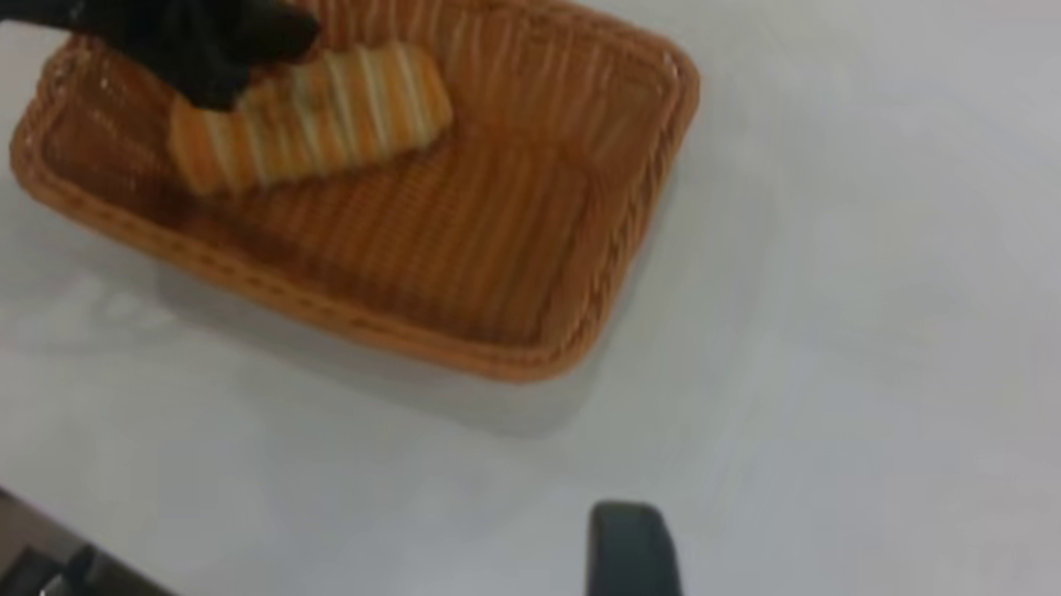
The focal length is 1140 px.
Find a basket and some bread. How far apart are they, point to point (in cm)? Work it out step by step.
Basket: pixel (478, 252), depth ≈ 59.9 cm
Bread: pixel (352, 109), depth ≈ 58.7 cm
Gap in the image plane ≈ 9.8 cm
Depth gap = 59.9 - 58.7 = 1.2 cm
Distance = sqrt(gap in the image plane^2 + depth gap^2) = sqrt(9.8^2 + 1.2^2) = 9.9 cm
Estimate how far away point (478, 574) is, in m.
0.548
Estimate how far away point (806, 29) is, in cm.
66.6
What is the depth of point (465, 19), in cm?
59.6
